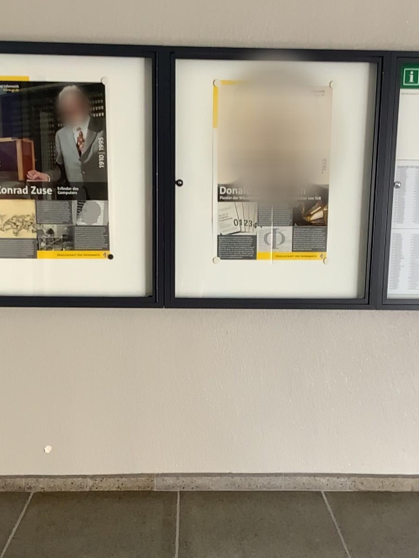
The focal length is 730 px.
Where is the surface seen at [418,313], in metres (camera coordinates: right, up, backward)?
(0.96, -0.16, -3.37)

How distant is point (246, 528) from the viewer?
303 cm

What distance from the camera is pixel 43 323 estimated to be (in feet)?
10.9

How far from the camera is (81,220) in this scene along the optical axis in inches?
128

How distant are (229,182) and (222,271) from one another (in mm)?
400

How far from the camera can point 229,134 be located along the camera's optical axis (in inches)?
127

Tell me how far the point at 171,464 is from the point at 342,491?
820mm

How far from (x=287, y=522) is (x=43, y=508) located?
107 cm

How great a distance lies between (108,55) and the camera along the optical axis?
10.4ft

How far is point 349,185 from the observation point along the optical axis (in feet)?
10.8

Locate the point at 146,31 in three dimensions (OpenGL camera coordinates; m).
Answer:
(-0.27, 1.05, -3.17)

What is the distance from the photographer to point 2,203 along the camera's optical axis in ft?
10.6

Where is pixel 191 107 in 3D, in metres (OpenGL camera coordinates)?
(-0.08, 0.74, -3.21)

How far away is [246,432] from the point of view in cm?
343

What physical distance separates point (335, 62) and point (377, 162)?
0.47 meters

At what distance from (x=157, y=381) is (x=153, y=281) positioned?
465 mm

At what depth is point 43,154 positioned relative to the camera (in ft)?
10.6

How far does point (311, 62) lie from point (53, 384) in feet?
6.04
